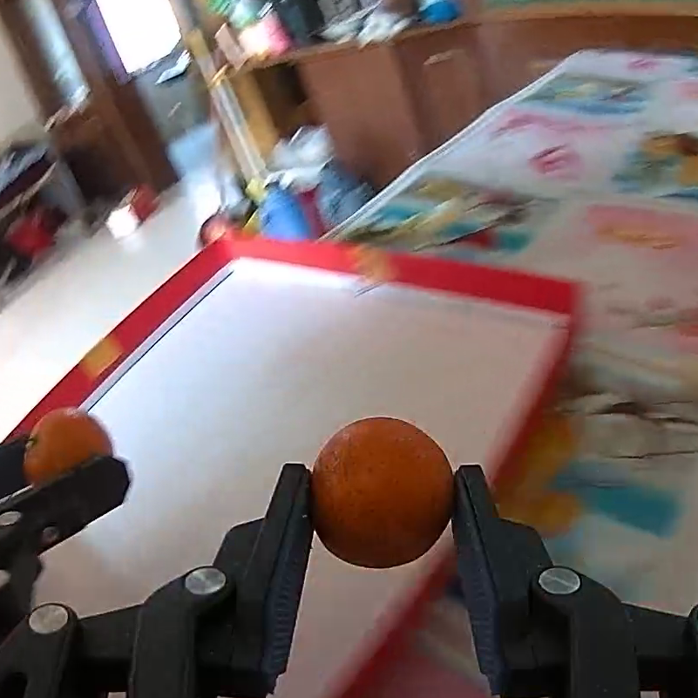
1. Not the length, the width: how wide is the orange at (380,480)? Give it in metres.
Something like 0.030 m.
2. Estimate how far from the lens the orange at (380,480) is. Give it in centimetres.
Somewhere near 10.6 cm.
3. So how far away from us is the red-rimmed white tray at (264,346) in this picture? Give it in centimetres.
Roughly 28.9 cm.
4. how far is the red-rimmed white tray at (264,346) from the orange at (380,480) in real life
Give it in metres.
I get 0.195 m.
